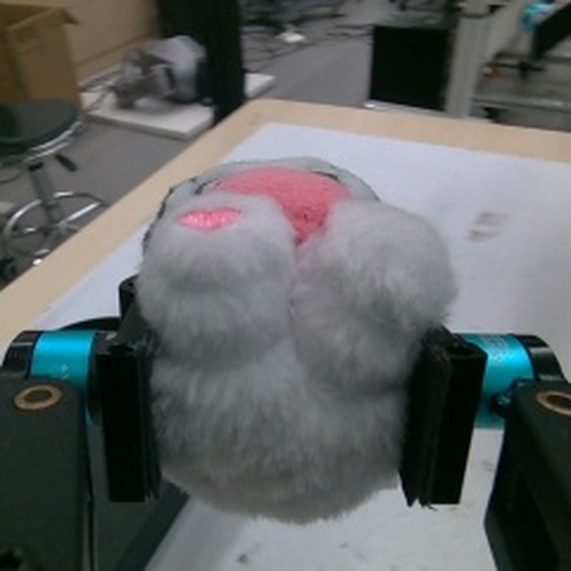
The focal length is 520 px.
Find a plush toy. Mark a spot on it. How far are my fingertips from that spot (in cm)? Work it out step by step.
Where the fingertips would meet: pixel (260, 319), depth ≈ 11.4 cm
Plush toy: pixel (296, 291), depth ≈ 8.3 cm
Ahead = object depth - fingertip depth = 8.3 - 11.4 = -3.1 cm
Right of the fingertips ≈ 0.3 cm
Down from the fingertips ≈ -0.6 cm
Distance = √(ahead² + right² + down²) = √((-3.1)² + 0.3² + (-0.6)²) = 3.2 cm
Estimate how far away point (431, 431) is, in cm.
7.9
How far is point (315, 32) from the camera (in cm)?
320.8
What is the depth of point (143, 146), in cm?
219.4
